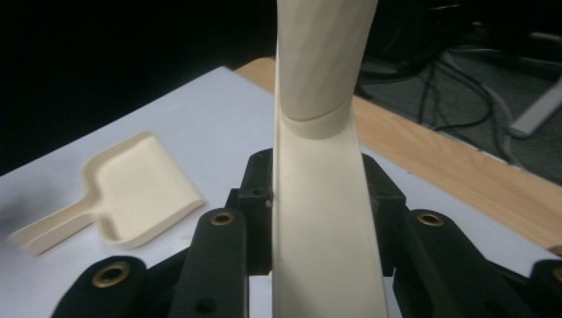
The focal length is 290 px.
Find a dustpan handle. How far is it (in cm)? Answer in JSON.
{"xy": [52, 229], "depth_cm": 30.5}
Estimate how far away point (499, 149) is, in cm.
112.0
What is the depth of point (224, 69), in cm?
54.2
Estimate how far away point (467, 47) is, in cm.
164.0
